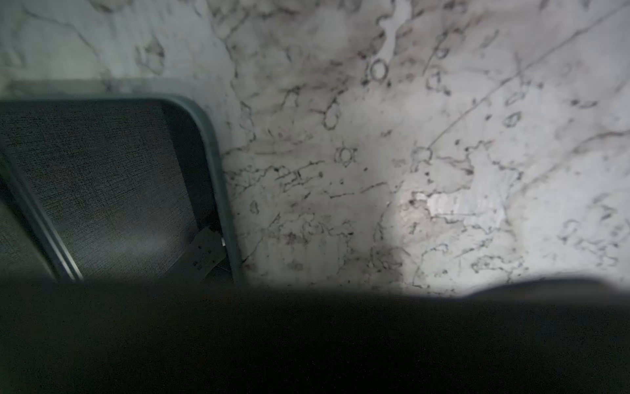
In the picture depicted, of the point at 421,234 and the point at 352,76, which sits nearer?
the point at 352,76

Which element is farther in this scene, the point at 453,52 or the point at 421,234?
the point at 421,234

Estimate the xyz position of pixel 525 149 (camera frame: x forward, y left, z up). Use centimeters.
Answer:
(7.8, -7.2, 1.8)

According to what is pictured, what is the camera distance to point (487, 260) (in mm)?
98

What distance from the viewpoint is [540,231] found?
0.09m

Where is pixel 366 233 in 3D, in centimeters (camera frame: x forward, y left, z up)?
(9.2, -1.8, -1.2)

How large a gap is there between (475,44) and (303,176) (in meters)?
0.07

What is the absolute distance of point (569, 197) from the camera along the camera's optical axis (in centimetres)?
8.6

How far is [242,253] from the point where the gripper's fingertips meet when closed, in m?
0.05

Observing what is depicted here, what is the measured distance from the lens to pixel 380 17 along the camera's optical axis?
0.208 ft

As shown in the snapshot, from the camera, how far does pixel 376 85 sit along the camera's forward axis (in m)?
0.07

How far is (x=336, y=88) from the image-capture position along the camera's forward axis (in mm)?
71

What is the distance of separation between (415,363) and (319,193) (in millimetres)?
63

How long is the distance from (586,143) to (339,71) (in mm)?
90

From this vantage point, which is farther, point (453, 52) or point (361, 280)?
point (361, 280)

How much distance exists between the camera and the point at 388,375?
80mm

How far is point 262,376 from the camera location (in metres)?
0.08

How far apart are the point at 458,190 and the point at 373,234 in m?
0.04

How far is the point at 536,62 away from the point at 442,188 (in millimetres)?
44

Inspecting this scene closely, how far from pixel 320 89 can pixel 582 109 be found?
0.09 m

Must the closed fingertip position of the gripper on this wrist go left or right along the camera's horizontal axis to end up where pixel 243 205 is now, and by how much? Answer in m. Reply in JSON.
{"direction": "left", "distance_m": 0.031}

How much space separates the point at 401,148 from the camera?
78 millimetres

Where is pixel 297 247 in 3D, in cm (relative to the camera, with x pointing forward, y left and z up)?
(9.5, 1.1, -1.8)

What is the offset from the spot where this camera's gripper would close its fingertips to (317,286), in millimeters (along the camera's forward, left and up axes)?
(10, 3, 14)
